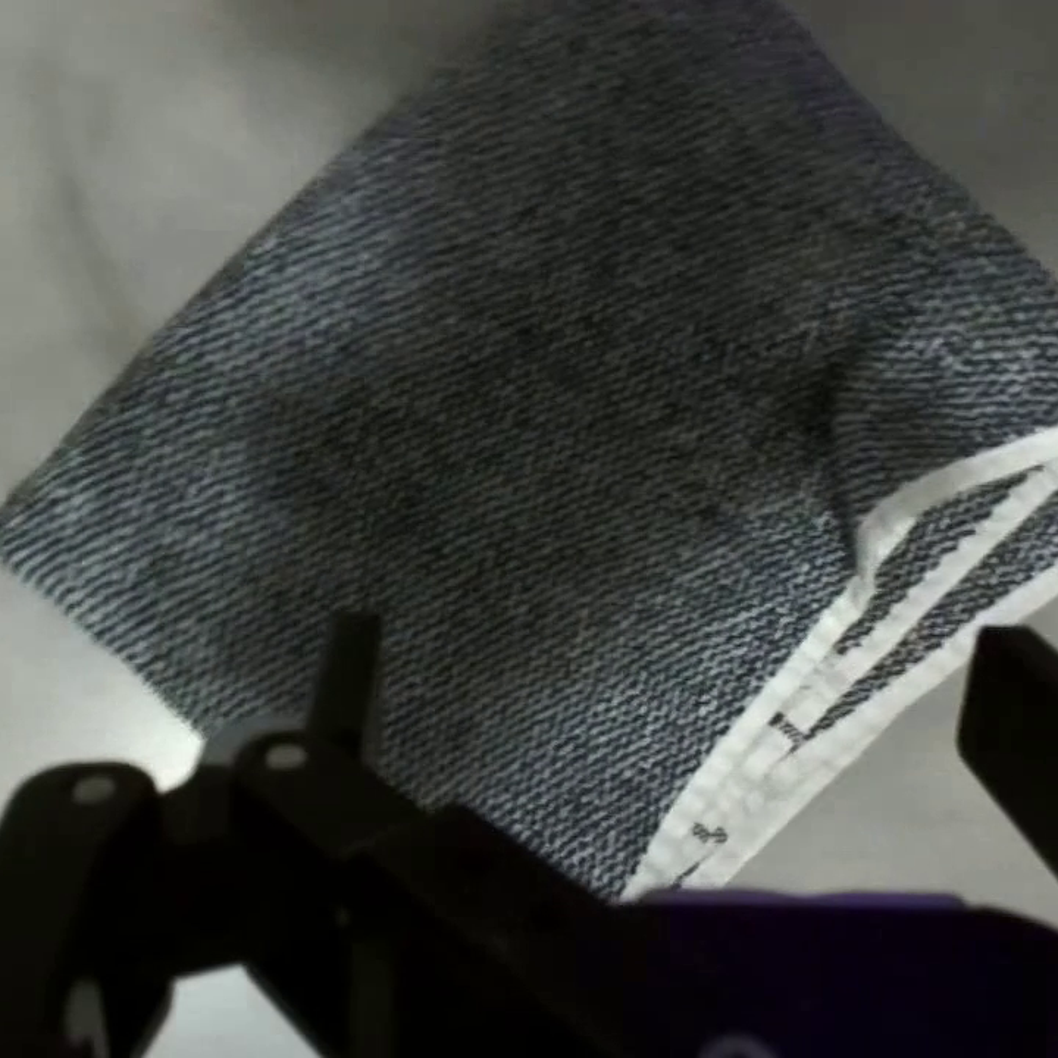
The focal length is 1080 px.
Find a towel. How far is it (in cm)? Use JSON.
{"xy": [635, 398], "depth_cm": 28.6}
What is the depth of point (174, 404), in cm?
26.7
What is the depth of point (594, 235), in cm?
28.1
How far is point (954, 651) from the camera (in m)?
0.31
